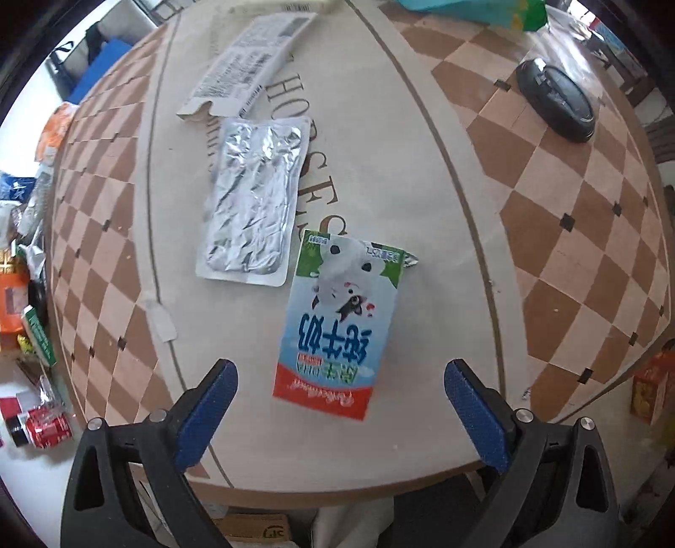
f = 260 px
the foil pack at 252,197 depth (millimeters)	171
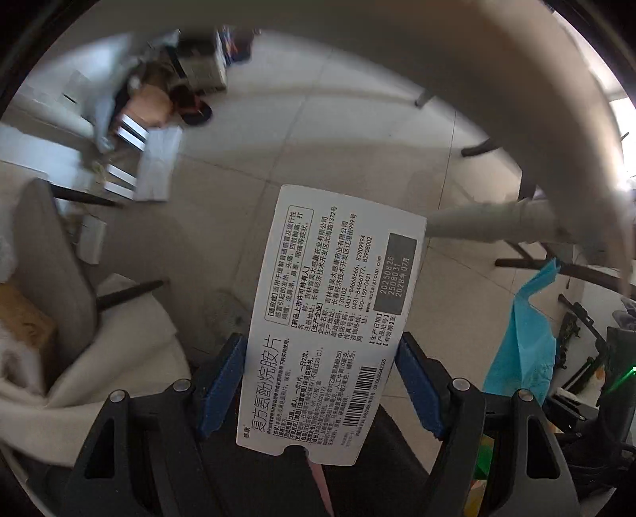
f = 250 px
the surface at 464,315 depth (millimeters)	893
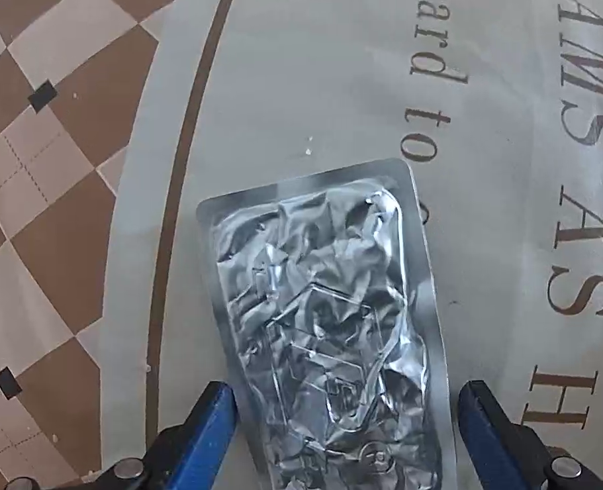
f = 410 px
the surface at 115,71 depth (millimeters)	118
